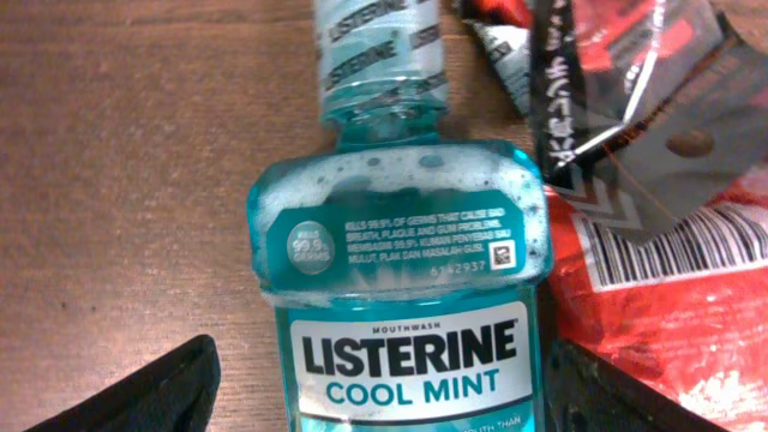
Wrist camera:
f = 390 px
Q1. The gripper tips — how far from the barcode? Report lengths in mm.
A1. roughly 84 millimetres

Q2. Going by the picture from the wrist, should the gripper shift up or shift down to point at the bottle?
A2. up

Q3. left/right distance from the fingertips to the bottle
Report lengths in mm.
A3. 4 millimetres to the right

Q4. Looking at this photo, what's the depth of the bottle? Report lengths in mm.
A4. roughly 82 millimetres

